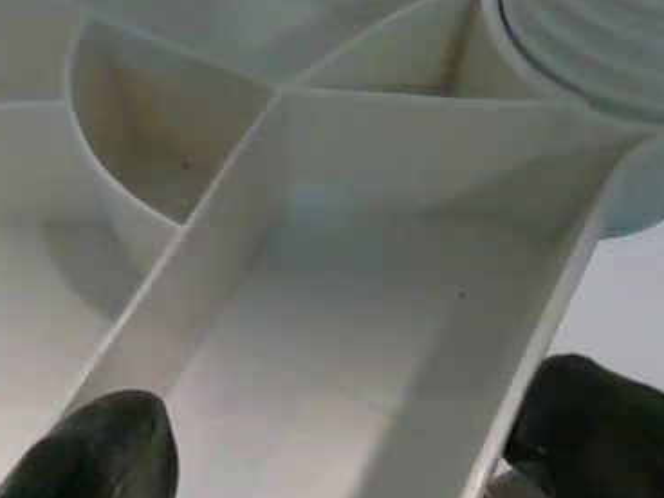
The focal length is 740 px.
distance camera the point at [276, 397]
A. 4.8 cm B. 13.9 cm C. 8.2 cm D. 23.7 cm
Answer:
B
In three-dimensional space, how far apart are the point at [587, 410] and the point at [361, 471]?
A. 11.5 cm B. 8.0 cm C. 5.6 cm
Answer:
C
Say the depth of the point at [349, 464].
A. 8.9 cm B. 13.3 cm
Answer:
B
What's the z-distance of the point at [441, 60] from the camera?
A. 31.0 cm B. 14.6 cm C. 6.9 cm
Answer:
B
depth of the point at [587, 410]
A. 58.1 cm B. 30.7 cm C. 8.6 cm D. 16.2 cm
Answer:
C
